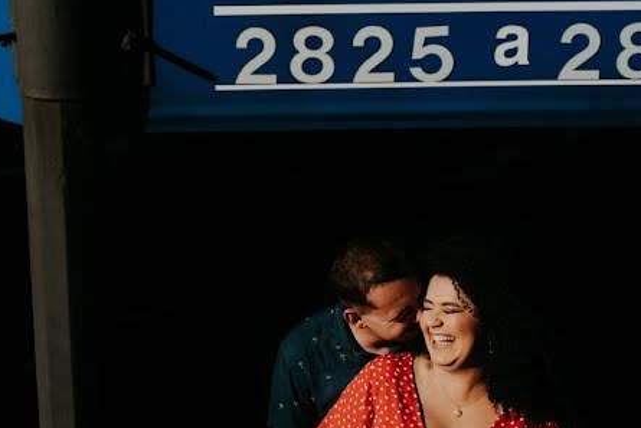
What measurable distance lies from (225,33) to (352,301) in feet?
3.82

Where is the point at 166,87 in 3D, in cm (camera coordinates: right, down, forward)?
(-24, -20, 205)

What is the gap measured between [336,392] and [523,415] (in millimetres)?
453

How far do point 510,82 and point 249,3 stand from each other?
0.43 m

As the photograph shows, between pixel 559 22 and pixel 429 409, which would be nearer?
pixel 559 22

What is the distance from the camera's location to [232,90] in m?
2.07

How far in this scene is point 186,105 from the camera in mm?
2071

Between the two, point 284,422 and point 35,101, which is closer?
point 35,101

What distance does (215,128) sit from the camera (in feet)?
6.96

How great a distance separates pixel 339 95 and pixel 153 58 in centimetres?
30

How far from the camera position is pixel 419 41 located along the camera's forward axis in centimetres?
208

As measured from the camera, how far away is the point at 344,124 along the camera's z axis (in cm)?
213

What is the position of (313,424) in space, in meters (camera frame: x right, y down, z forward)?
(-0.02, 0.50, 3.23)

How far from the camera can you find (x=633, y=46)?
6.93ft

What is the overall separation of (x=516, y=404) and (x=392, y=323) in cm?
33

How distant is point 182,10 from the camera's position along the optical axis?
202 cm

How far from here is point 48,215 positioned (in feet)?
6.59

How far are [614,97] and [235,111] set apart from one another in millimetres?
604

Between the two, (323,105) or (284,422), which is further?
(284,422)

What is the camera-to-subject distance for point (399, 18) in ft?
6.78

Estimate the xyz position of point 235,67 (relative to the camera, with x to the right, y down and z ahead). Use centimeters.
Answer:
(-13, -23, 206)
